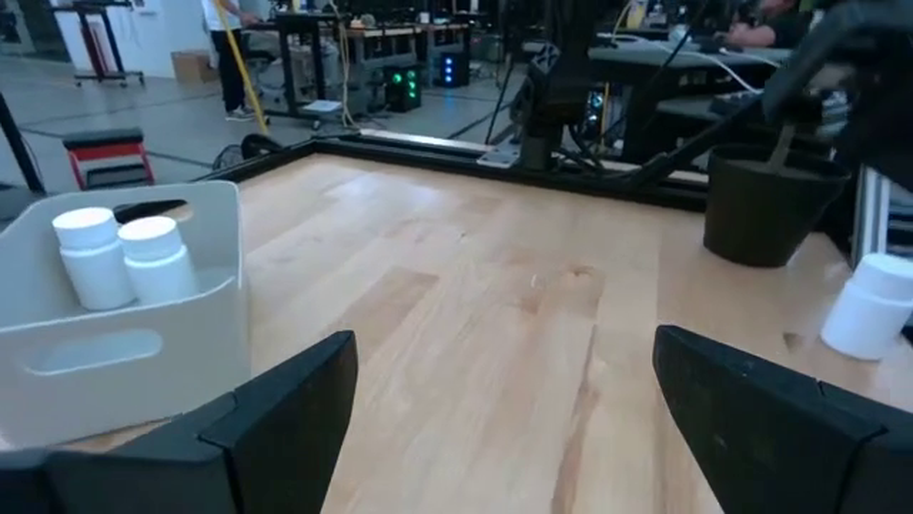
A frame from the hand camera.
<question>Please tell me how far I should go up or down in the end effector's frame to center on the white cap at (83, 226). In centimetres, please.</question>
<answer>For the arm to point straight at the white cap at (83, 226), its up/down shift in the gripper frame is 3.2 cm down.</answer>
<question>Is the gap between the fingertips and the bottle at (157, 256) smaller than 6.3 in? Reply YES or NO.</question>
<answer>NO.</answer>
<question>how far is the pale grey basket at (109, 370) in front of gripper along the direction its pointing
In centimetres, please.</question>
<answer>10.8 cm or so.</answer>
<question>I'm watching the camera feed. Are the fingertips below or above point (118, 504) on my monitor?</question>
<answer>The fingertips appear above point (118, 504) in the shot.</answer>
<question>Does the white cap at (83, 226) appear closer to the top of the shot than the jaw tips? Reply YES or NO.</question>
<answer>YES.</answer>
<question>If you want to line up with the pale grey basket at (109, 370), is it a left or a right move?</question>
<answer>I'm going with left.</answer>
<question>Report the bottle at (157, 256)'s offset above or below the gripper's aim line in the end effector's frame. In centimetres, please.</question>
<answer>The gripper's vertical error to the bottle at (157, 256), expressed in its own frame, is 5.4 cm down.</answer>
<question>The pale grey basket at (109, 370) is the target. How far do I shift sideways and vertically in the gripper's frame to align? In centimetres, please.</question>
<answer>It's 19.4 cm left and 7.9 cm down in the gripper's frame.</answer>
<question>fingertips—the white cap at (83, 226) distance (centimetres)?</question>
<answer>35.8 cm, roughly.</answer>
